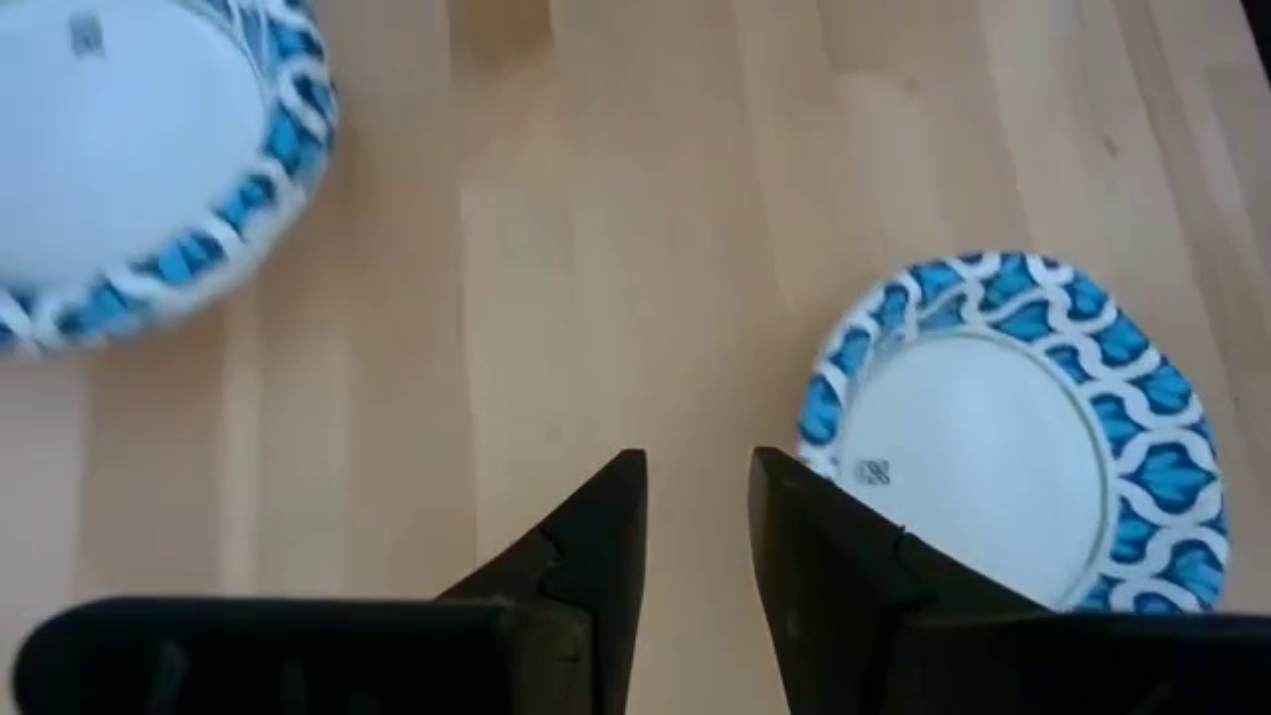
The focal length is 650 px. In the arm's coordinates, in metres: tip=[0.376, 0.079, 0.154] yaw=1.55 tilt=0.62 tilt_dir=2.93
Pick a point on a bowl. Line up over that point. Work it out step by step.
Bowl: pixel (1003, 447)
Where the gripper would land: (616, 510)
Error right in the picture ≈ 0.177 m
Error up in the picture ≈ 0.028 m
Picture right, in the arm's axes = (cos(yaw), sin(yaw)) = (cos(1.55), sin(1.55)) = (0.021, 1.000)
Picture up, in the arm's axes = (-sin(yaw), cos(yaw)) = (-1.000, 0.021)
Move = error right × picture right + error up × picture up = 0.177 × (0.021, 1.000) + 0.028 × (-1.000, 0.021) = (-0.024, 0.178) m
Goal = tip + move = (0.376, 0.079) + (-0.024, 0.178) = (0.352, 0.257) m
Distance to move = √((-0.024)² + 0.178²) = 0.180 m
Lined up before moving (within 0.02 m)? 0.180 ≥ 0.02, so no
